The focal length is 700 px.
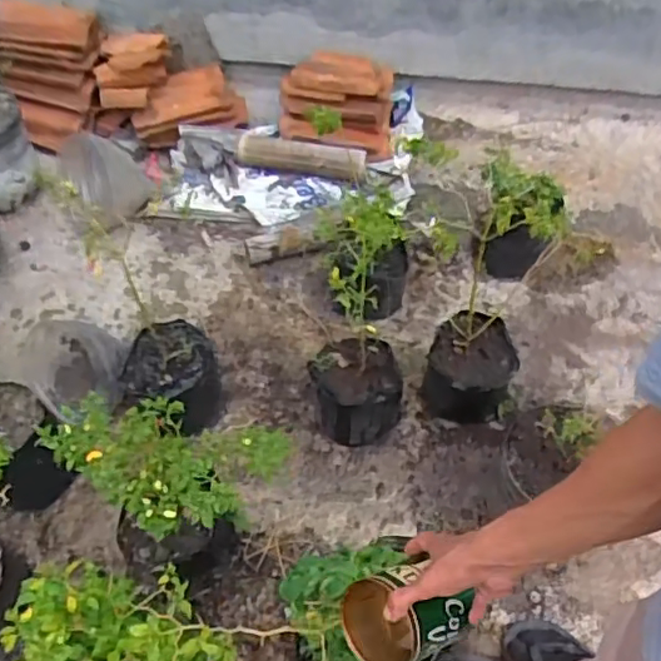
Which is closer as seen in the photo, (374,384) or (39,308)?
(374,384)

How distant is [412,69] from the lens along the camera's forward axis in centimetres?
206.4

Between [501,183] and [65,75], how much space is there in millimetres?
1206

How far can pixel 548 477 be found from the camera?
1268 millimetres

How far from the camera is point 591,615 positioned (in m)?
1.275

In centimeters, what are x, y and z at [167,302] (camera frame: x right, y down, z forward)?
(-39.8, -6.5, 173.6)

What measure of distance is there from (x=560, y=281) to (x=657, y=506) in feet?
4.693

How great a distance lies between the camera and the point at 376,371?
145.3cm

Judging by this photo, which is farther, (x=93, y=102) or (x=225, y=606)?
(x=93, y=102)

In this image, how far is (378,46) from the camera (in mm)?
2044

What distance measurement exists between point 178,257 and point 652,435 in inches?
61.75

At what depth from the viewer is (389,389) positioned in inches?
54.57

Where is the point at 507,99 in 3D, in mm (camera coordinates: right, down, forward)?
(522, -673, 2098)

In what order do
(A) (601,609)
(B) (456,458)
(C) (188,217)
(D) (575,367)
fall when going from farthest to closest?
(C) (188,217) → (D) (575,367) → (B) (456,458) → (A) (601,609)

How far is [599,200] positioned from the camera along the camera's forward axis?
6.475ft

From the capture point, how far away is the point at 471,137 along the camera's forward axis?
2174 millimetres

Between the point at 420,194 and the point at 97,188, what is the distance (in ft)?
2.846

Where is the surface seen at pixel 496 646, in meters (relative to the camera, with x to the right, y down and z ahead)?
(0.307, 0.585, 1.236)

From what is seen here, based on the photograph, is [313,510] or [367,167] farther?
[367,167]

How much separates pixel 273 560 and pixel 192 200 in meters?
1.032

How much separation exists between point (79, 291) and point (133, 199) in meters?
0.275

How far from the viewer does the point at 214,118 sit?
2073 mm

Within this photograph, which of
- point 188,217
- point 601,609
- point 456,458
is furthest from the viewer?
point 188,217
